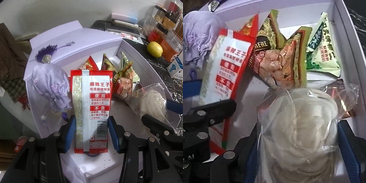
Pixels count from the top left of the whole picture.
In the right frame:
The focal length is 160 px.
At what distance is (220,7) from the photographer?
0.194 meters

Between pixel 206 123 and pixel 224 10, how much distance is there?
0.149m

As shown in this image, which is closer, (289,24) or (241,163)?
(241,163)

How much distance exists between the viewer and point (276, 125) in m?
0.101

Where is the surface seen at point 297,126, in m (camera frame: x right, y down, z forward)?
(0.013, 0.021, 0.095)

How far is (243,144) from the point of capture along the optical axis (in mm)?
90

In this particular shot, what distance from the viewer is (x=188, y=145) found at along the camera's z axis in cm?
7.7

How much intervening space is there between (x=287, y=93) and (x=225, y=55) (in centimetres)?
8.5

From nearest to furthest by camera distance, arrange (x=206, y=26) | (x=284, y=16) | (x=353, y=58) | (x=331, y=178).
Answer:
1. (x=331, y=178)
2. (x=353, y=58)
3. (x=206, y=26)
4. (x=284, y=16)

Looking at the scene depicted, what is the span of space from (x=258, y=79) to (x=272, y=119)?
9.9 cm

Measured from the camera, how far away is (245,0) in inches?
7.18

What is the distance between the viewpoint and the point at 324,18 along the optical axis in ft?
0.536

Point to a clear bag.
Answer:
[303,127]

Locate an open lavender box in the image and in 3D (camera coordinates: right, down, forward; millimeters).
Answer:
(361, 63), at (70, -22, 117)

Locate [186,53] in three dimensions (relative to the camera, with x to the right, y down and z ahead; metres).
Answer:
(-0.096, -0.038, 0.154)

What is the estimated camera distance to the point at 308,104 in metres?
0.097

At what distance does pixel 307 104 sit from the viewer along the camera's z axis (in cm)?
9.7

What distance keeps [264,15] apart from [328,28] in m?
0.087

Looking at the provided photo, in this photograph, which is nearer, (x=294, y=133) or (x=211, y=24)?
(x=294, y=133)

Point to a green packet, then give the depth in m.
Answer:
(321,50), 0.159 m
